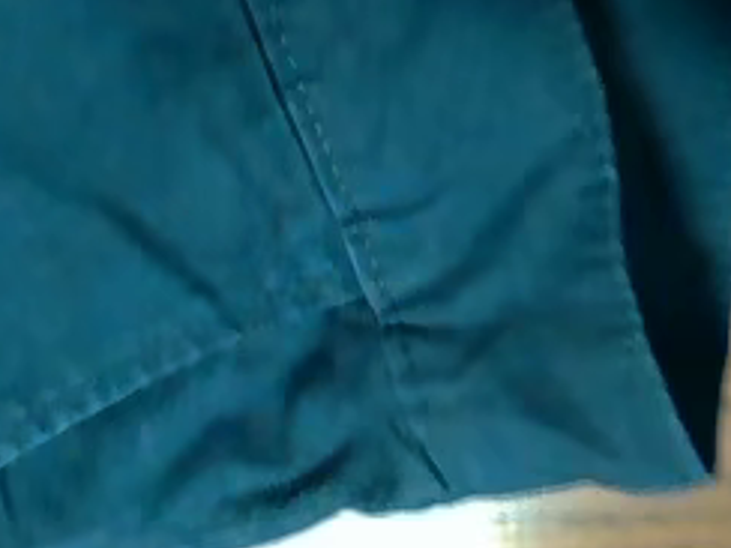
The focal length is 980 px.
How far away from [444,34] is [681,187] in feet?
0.15

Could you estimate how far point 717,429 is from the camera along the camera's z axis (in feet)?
0.59

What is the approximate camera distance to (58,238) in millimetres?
164

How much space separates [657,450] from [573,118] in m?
0.06

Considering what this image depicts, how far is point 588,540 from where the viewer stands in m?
0.19

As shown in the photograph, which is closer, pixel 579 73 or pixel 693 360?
pixel 579 73

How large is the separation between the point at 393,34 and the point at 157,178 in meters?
0.04

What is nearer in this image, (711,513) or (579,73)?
(579,73)

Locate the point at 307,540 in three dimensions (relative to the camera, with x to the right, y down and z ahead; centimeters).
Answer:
(-1.2, 5.4, 19.6)

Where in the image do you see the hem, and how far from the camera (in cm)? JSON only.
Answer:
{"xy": [118, 471], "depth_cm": 18.2}

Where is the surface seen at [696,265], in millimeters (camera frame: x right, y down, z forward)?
(54, -1, 163)

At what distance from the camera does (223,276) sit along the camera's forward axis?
16.4cm

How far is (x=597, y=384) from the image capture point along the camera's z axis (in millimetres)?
164

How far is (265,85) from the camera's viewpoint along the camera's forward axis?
151mm

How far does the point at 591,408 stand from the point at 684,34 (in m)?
0.06

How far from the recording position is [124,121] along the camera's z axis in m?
0.15

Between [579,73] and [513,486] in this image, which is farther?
[513,486]

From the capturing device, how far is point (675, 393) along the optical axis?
0.17 meters
